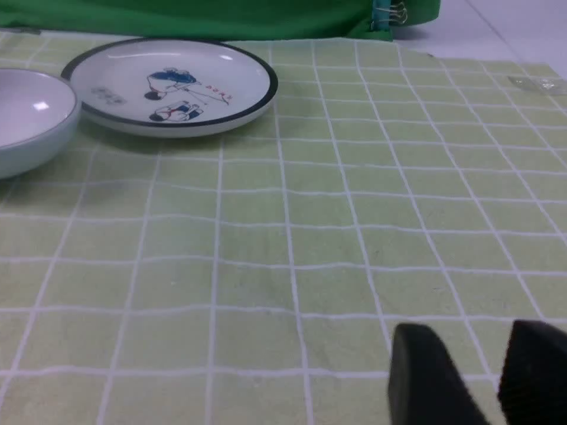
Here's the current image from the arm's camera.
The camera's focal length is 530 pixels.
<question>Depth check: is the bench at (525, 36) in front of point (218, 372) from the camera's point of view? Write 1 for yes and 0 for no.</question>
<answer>0</answer>
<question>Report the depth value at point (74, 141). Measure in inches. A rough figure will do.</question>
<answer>17 inches.</answer>
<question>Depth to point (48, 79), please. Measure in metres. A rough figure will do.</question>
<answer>0.41 metres.</answer>
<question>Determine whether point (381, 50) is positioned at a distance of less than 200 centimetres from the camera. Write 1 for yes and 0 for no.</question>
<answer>1</answer>
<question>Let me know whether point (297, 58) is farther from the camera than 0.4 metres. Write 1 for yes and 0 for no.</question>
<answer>1</answer>
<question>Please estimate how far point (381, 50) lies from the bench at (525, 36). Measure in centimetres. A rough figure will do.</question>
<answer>21 centimetres.</answer>
